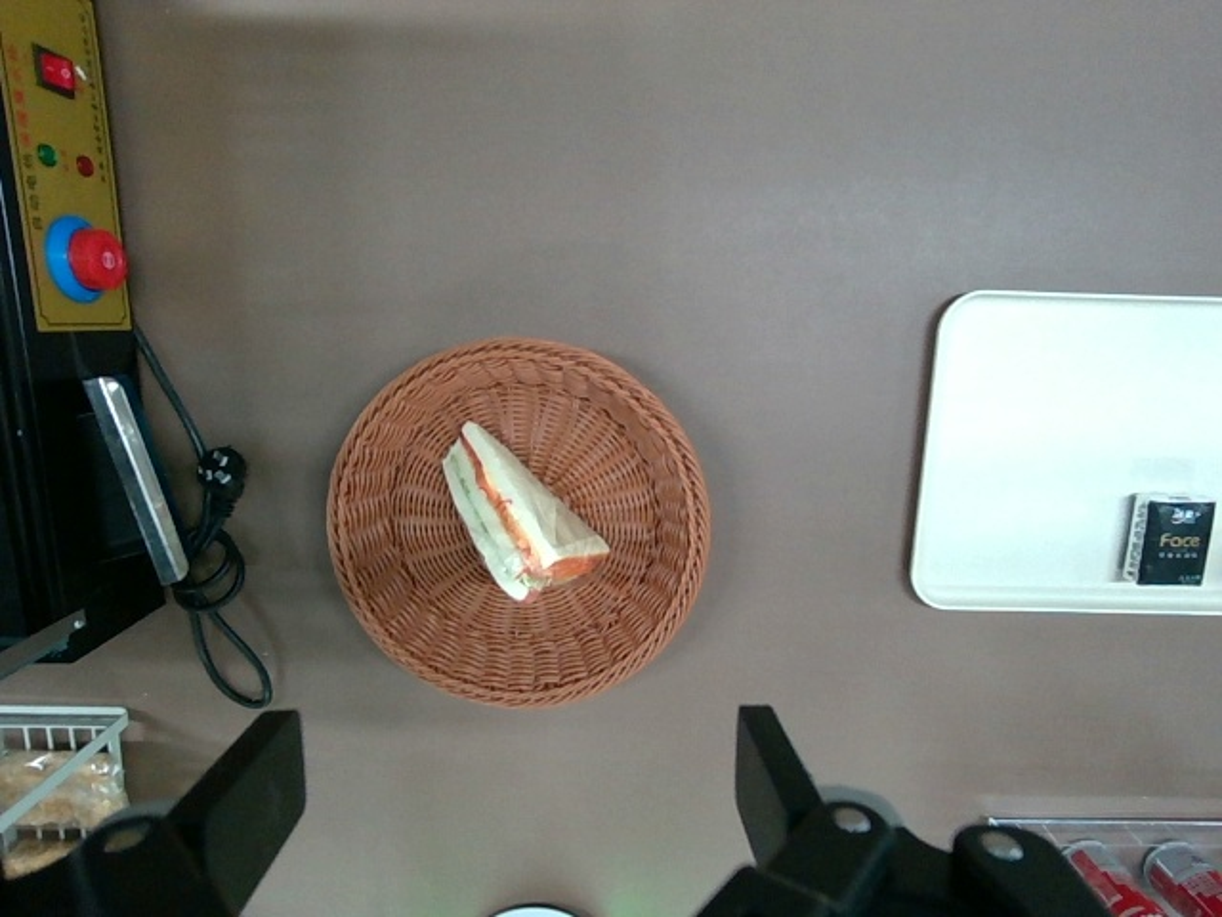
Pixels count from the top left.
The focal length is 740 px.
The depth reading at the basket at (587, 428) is 595 millimeters.
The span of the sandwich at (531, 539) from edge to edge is 67 millimeters.
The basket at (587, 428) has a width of 291 millimeters.
